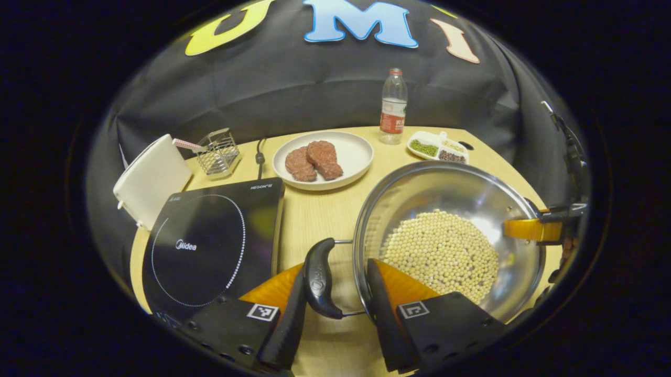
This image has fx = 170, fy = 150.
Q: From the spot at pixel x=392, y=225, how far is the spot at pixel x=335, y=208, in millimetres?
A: approximately 93 millimetres
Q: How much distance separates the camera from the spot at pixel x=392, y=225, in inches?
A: approximately 8.0 inches
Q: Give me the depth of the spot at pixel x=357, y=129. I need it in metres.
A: approximately 0.471 metres
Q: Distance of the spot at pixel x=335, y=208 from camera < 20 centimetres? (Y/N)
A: N
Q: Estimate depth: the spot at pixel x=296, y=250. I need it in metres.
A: approximately 0.205 metres
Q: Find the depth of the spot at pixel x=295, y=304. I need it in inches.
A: approximately 3.1 inches
